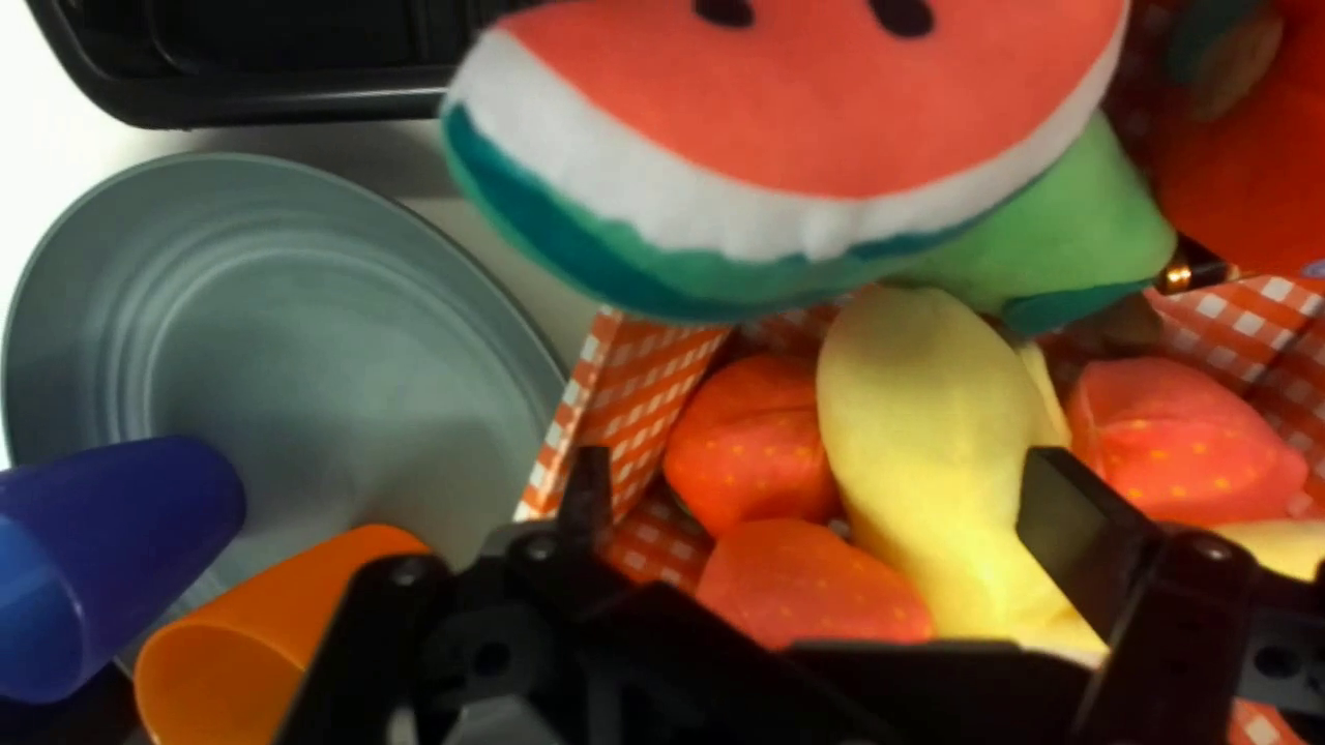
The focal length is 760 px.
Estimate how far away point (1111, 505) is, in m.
0.129
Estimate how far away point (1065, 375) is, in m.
0.192
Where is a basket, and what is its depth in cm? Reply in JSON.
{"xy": [647, 387], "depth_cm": 17.7}
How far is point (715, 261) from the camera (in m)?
0.080
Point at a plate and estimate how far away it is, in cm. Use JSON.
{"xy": [301, 341], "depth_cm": 28.1}
